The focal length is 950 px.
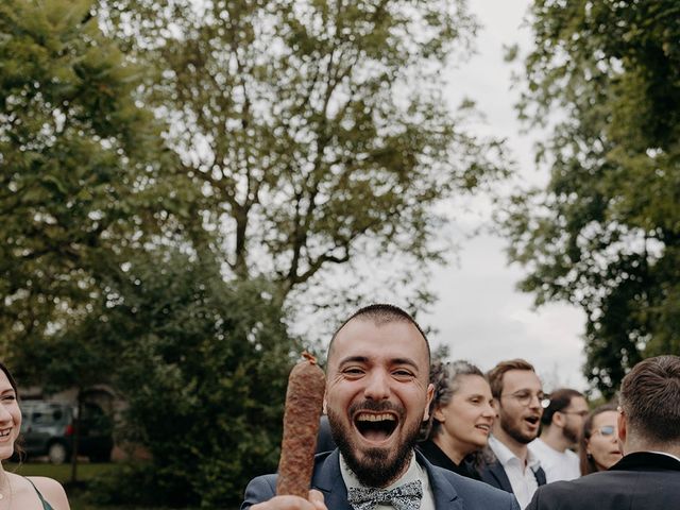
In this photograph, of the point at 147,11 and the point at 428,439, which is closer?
the point at 428,439

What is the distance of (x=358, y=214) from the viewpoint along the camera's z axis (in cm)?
2406

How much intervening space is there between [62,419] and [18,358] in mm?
9757

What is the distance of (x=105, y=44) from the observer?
14109mm

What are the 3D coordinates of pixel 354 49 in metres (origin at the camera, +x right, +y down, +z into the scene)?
(0.36, -5.22, 24.11)

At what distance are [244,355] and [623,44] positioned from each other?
389 inches

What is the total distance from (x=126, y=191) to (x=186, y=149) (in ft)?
24.9

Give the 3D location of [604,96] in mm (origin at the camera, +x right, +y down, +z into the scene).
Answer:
(5795, -3486, 20859)

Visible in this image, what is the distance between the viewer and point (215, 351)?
20.3m

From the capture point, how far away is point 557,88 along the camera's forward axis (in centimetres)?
2786

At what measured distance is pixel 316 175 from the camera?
23.4m

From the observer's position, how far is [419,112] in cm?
2445

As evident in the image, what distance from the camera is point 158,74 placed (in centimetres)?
1839

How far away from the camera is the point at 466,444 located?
632 cm

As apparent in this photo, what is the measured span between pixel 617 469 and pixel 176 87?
2109 cm

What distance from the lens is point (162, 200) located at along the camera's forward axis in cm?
1686

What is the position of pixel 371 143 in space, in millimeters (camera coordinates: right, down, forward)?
(802, -2842, 24328)

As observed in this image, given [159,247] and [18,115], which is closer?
[18,115]

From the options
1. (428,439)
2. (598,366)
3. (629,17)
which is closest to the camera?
(428,439)

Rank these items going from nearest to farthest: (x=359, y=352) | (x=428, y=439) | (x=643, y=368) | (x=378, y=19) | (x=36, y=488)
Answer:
1. (x=359, y=352)
2. (x=643, y=368)
3. (x=36, y=488)
4. (x=428, y=439)
5. (x=378, y=19)

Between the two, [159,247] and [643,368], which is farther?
[159,247]

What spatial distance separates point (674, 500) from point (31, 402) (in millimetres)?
29639

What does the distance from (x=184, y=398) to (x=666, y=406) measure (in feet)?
52.6
